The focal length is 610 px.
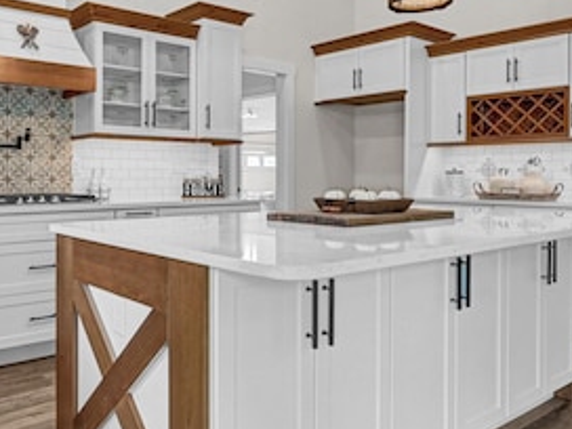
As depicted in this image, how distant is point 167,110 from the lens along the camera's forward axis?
4.52 m

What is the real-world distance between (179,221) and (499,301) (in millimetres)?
1299

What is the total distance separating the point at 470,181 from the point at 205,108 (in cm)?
245

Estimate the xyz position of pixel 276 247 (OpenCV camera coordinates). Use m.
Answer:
(-0.03, 0.08, 1.66)

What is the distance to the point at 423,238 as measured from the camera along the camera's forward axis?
1929 millimetres

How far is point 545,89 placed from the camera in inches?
189

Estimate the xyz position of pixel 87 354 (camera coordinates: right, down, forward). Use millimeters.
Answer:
(-706, 491, 2121)

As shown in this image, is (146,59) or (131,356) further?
(146,59)

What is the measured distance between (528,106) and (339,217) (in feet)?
10.5

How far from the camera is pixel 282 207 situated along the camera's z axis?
583cm

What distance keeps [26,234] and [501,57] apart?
151 inches

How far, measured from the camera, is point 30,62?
361 centimetres

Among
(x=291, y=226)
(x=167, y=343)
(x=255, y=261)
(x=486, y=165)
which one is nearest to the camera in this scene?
(x=255, y=261)

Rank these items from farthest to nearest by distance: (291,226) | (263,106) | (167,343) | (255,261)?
(263,106), (291,226), (167,343), (255,261)

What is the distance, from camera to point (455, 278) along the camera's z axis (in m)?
2.29

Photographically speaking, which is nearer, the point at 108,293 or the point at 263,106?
the point at 108,293

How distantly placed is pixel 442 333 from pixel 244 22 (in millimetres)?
3681

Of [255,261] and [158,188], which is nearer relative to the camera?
[255,261]

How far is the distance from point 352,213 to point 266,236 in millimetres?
745

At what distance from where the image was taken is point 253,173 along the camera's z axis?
8.62 m

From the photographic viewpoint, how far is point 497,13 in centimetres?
546

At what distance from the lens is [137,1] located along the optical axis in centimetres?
470

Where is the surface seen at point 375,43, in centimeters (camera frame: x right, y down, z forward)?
(78, -155, 554)
